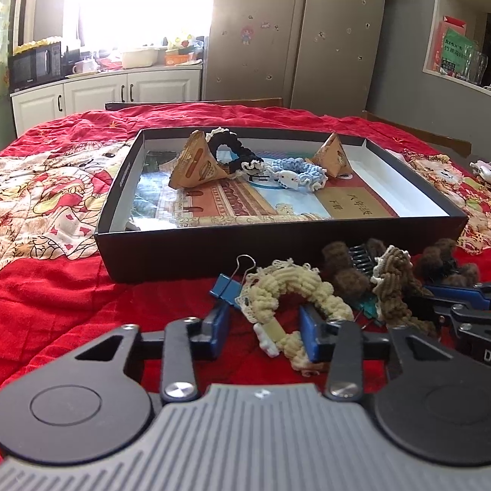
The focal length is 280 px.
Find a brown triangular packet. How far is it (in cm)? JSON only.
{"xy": [195, 168], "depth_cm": 25.3}
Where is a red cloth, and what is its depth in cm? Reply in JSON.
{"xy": [38, 310], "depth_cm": 14.0}
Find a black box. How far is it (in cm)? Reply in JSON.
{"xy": [181, 251], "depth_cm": 16.8}
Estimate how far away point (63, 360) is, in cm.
6.1
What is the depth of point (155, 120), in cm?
45.1
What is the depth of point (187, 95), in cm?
151.9
